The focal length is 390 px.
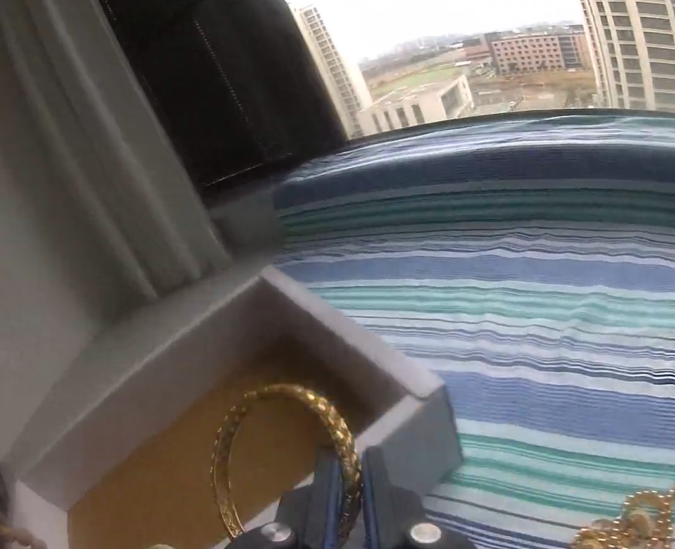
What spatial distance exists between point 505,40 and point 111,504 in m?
0.918

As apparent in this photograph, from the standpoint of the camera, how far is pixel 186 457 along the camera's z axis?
39.5 centimetres

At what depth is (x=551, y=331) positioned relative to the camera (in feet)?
1.156

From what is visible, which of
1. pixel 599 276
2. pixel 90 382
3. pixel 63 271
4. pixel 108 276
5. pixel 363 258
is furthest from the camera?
pixel 108 276

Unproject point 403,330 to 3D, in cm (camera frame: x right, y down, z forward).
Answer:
(7.7, 6.4, 44.3)

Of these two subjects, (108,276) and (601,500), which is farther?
(108,276)

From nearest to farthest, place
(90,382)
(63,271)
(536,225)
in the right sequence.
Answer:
(536,225)
(90,382)
(63,271)

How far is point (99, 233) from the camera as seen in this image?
80.7 cm

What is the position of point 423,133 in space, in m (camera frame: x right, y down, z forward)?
(0.150, -0.258, 0.655)

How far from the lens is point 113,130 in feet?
2.214

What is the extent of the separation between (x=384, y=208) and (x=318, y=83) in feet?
1.002

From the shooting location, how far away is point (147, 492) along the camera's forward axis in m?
0.368

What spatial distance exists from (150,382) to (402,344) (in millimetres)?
311

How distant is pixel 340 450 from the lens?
0.372 feet

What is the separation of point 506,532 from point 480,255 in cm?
36.9

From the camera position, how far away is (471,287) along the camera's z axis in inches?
18.10

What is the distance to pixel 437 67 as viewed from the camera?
624 millimetres

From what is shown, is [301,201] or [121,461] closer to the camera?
[121,461]

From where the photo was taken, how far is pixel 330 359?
1.303 ft

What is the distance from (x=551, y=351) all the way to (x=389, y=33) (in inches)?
24.05

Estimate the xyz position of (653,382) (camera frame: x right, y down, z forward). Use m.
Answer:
(0.284, 0.080, 0.253)

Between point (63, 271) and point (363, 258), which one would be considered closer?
point (363, 258)

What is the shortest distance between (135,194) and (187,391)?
0.499 meters
